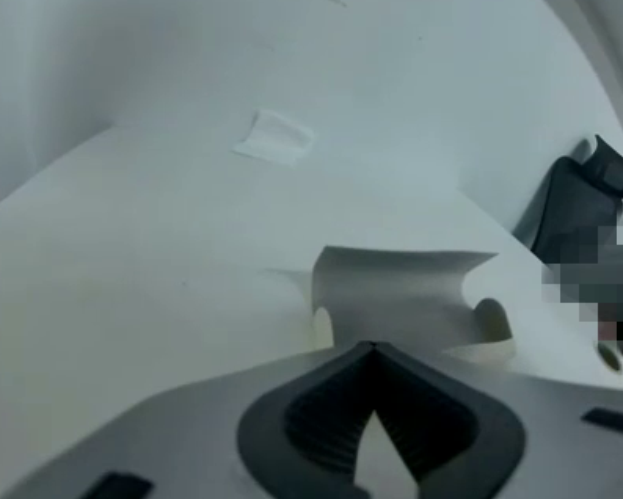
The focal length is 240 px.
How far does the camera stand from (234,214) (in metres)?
0.258

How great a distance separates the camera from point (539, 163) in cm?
51.8

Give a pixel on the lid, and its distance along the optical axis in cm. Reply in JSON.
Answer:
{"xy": [393, 295], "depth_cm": 18.6}

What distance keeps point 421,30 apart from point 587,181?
35.43 inches

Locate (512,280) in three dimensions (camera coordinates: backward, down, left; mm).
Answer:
(-261, 52, -284)

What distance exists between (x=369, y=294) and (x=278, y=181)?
22.4 cm

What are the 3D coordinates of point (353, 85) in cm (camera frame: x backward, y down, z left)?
(-37.1, -30.1, -6.3)

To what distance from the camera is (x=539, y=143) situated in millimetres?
467

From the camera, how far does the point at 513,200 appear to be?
1.993 ft

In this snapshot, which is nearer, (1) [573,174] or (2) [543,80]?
(2) [543,80]

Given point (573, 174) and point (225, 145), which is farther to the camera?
point (573, 174)

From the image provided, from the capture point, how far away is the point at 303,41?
31.9 centimetres

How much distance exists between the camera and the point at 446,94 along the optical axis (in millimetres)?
384

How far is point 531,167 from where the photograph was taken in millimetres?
524

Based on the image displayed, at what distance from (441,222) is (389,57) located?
325mm

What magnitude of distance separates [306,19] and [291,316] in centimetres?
43.7

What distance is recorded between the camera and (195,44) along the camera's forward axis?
0.307m

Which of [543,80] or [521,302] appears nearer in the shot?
[521,302]
